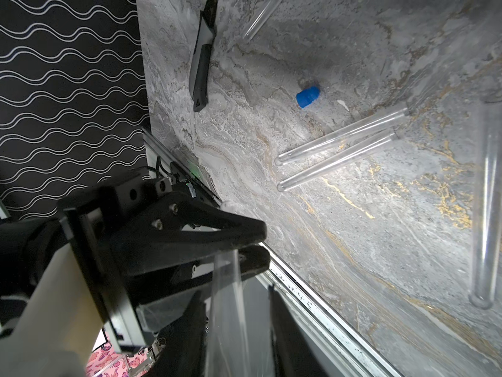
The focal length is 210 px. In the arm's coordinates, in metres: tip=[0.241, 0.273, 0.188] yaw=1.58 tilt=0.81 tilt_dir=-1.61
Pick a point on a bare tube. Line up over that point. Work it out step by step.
Bare tube: at (484, 204)
Where the gripper would land: (375, 184)
Gap right in the picture ≈ 0.071 m
Gap up in the picture ≈ 0.008 m, ignoring height (the point only appears below the landing spot because of the viewpoint)
Picture right, in the arm's axes = (cos(yaw), sin(yaw)) = (cos(1.58), sin(1.58)) = (-0.009, 1.000)
Picture up, in the arm's axes = (-sin(yaw), cos(yaw)) = (-1.000, -0.009)
Move = gap right * picture right + gap up * picture up = 0.071 * (-0.009, 1.000) + 0.008 * (-1.000, -0.009) = (-0.009, 0.071) m
Goal = tip + move = (0.241, 0.273) + (-0.009, 0.071) = (0.232, 0.344) m
Distance to move = sqrt((-0.009)^2 + 0.071^2) = 0.072 m
Lined up to begin with (within 0.02 m)? 0.072 >= 0.02, so no
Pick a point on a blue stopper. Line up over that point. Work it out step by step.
Blue stopper: at (306, 96)
Where the gripper would land: (375, 184)
Gap right in the picture ≈ -0.080 m
Gap up in the picture ≈ 0.073 m
Picture right, in the arm's axes = (cos(yaw), sin(yaw)) = (cos(1.58), sin(1.58)) = (-0.009, 1.000)
Picture up, in the arm's axes = (-sin(yaw), cos(yaw)) = (-1.000, -0.009)
Move = gap right * picture right + gap up * picture up = -0.080 * (-0.009, 1.000) + 0.073 * (-1.000, -0.009) = (-0.072, -0.081) m
Goal = tip + move = (0.241, 0.273) + (-0.072, -0.081) = (0.169, 0.192) m
Distance to move = sqrt((-0.072)^2 + (-0.081)^2) = 0.108 m
Lined up to begin with (within 0.02 m)? 0.108 >= 0.02, so no
